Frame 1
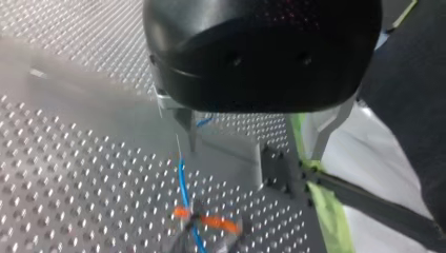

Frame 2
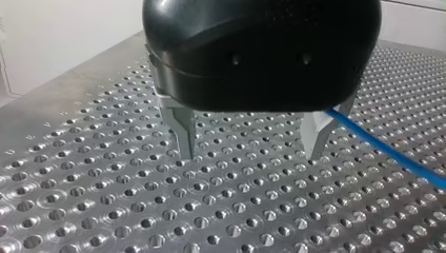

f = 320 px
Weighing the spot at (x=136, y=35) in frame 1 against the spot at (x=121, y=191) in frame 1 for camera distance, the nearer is the spot at (x=121, y=191) in frame 1.
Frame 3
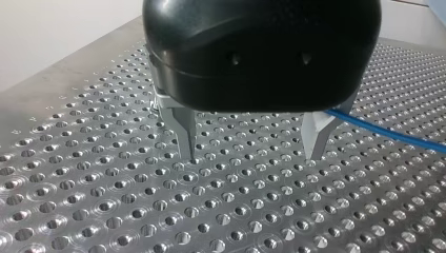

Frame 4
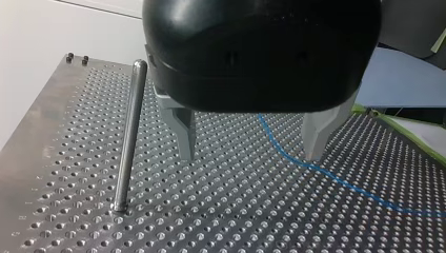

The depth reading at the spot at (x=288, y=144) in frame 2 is 0.28 m.
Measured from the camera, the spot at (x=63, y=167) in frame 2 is 0.22 m away.
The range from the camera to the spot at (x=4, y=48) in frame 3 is 0.37 m.
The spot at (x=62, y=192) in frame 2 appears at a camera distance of 0.20 m.
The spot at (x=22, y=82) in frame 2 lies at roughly 1.50 m from the camera.
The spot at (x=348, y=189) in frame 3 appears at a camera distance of 0.24 m.
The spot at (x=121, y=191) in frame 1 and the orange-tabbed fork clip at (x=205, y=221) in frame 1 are 0.10 m apart.
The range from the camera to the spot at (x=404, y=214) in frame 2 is 0.22 m.
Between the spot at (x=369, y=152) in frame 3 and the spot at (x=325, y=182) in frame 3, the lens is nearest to the spot at (x=325, y=182) in frame 3.
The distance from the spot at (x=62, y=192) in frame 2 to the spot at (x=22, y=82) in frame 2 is 1.58 m.
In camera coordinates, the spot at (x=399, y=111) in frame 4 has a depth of 1.03 m.
